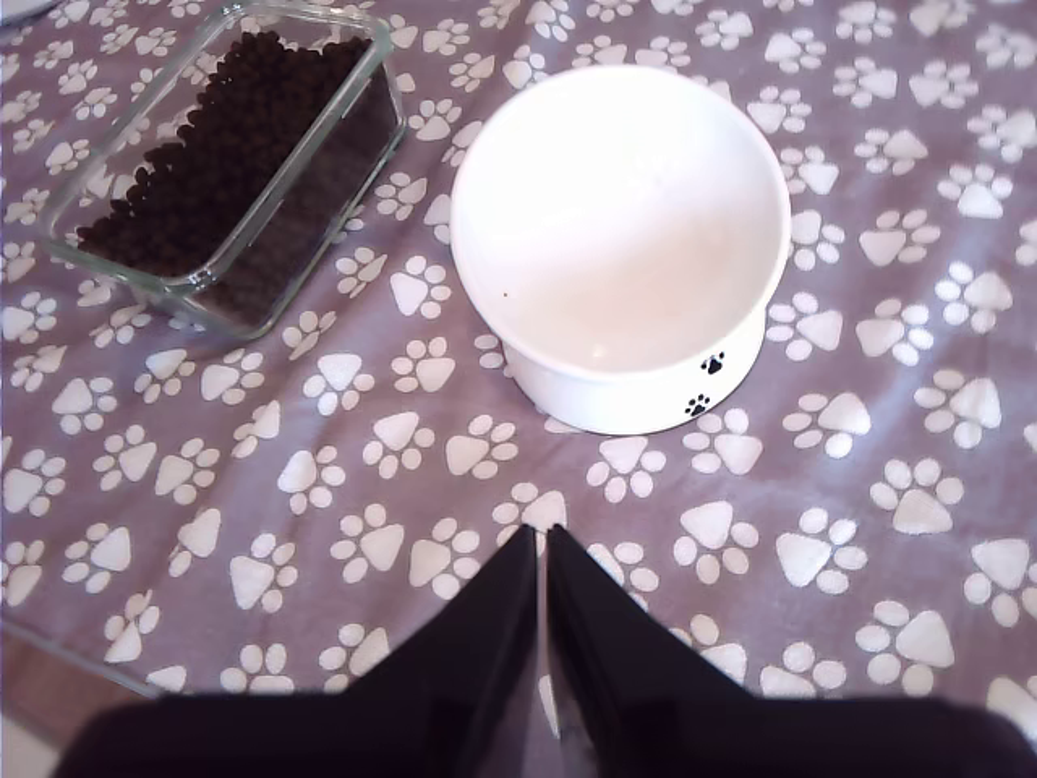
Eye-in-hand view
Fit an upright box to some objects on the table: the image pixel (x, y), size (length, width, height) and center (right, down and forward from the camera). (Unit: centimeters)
white pet bowl: [623, 232], [12.5, 12.2, 8.6], [4.4, -5.4, 30.8] cm

